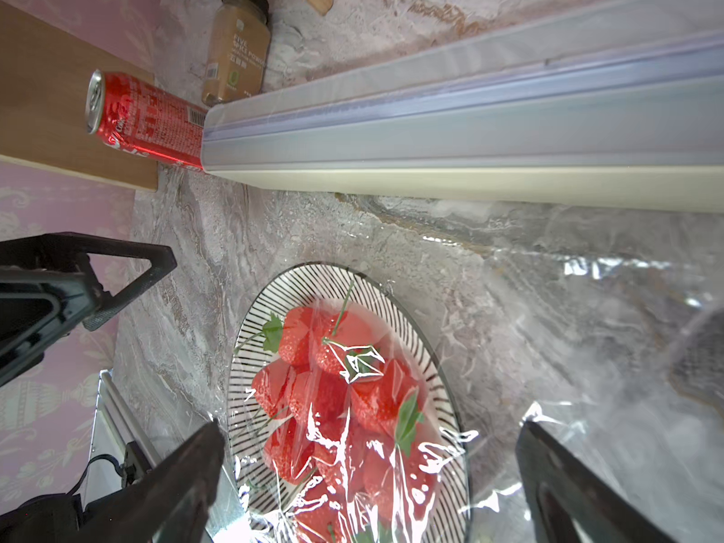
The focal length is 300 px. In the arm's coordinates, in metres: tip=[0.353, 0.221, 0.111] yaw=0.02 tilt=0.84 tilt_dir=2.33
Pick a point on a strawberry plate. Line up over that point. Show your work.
Strawberry plate: pixel (240, 375)
Where the gripper would land: (447, 394)
Gap right in the picture ≈ -0.182 m
Gap up in the picture ≈ -0.016 m (measured in the arm's xy plane; from this camera angle, the point appears above the landing spot)
Picture right, in the arm's axes = (cos(yaw), sin(yaw)) = (cos(0.02), sin(0.02)) = (1.000, 0.020)
Picture up, in the arm's axes = (-sin(yaw), cos(yaw)) = (-0.020, 1.000)
Move = gap right · picture right + gap up · picture up = -0.182 · (1.000, 0.020) + (-0.016) · (-0.020, 1.000) = (-0.182, -0.020) m
Goal = tip + move = (0.353, 0.221) + (-0.182, -0.020) = (0.171, 0.201) m
Distance to move = √((-0.182)² + (-0.020)²) = 0.183 m
Lined up to begin with (within 0.02 m)? 0.183 ≥ 0.02, so no
